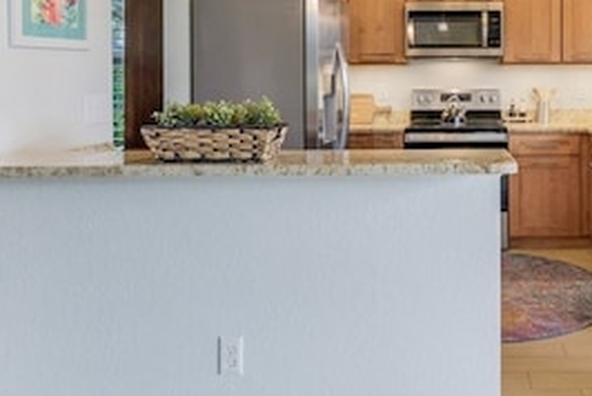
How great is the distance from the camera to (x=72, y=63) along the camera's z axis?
9.11 ft

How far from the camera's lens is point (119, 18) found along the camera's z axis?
4359mm

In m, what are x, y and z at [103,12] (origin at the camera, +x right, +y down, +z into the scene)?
(-0.77, -0.78, 2.93)

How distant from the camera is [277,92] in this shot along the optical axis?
391 centimetres

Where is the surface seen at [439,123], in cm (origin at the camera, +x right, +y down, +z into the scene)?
(110, -57, 504)

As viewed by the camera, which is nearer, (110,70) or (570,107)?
(110,70)

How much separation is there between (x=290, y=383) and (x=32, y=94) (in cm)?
134

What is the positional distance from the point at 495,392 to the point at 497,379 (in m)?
0.04

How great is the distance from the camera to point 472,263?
78.2 inches

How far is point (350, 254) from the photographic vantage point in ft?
6.81

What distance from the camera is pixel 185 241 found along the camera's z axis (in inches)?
86.0

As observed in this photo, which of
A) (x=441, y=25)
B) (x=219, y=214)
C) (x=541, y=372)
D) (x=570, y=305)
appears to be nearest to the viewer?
(x=219, y=214)

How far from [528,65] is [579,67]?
0.43 metres

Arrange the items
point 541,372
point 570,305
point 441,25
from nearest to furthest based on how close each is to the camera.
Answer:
point 541,372
point 570,305
point 441,25

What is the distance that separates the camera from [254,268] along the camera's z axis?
2144 millimetres

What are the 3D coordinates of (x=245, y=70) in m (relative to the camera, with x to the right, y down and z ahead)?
(-0.27, -0.74, 3.92)

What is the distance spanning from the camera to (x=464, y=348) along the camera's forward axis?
2036 millimetres

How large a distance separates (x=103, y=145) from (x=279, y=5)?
145 centimetres

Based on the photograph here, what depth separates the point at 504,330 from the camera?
10.9ft

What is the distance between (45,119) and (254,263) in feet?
3.37

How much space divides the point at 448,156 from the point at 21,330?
138 cm

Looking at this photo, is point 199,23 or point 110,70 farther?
point 199,23

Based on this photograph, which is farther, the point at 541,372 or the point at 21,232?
the point at 541,372
